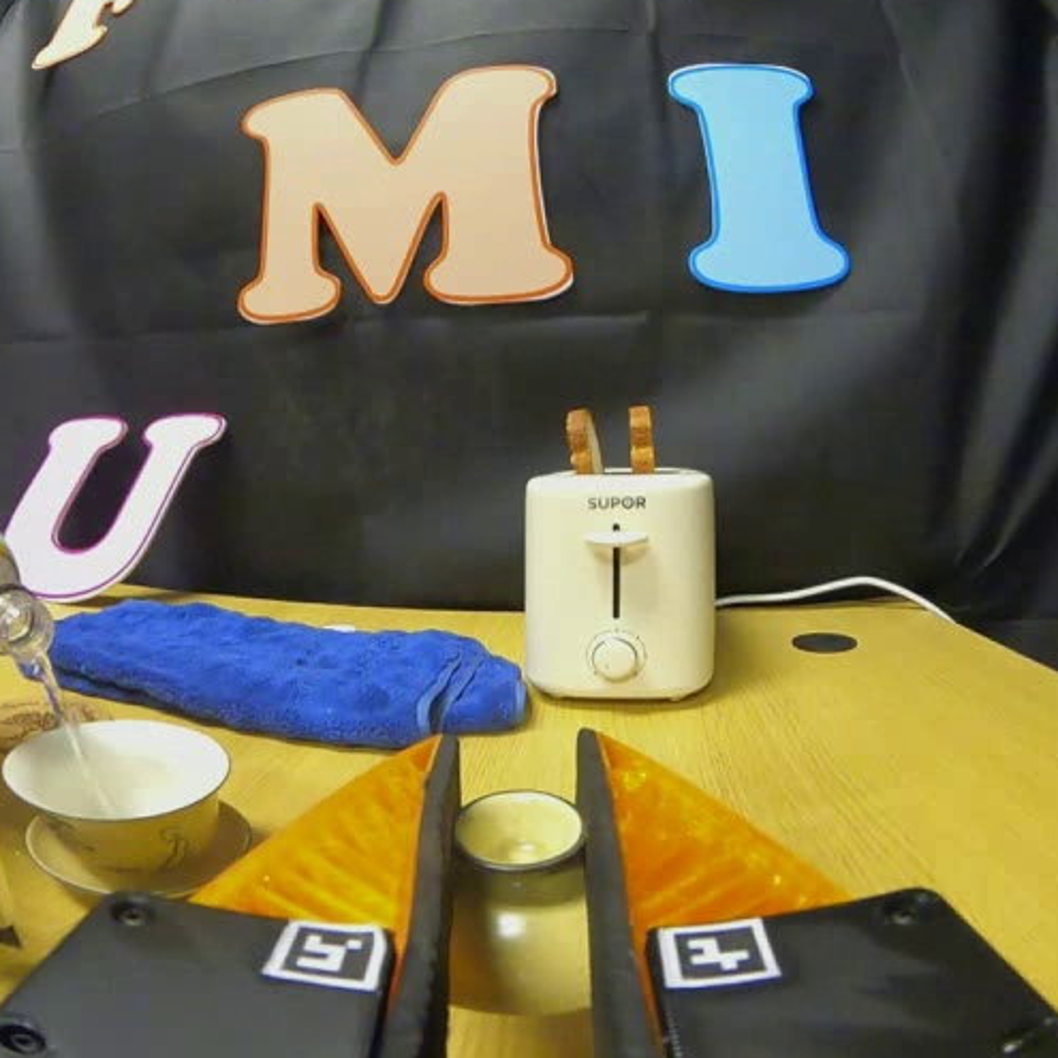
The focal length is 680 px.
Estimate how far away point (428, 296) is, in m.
0.717
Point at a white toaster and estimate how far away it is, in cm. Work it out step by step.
Position in the image: (616, 522)
Edge pixels: (526, 583), (712, 583)
Size in the image = 712 - 526 = 186 px
Real size ≈ 12.4 cm
Distance from the camera = focal length × real size / size in the image = 680 × 12.4 / 186 = 45.3 cm
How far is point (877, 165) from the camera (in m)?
0.613
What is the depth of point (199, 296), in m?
0.780
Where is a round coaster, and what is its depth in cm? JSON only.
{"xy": [45, 843], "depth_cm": 17.7}
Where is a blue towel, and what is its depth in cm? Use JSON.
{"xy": [244, 672], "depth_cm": 40.9}
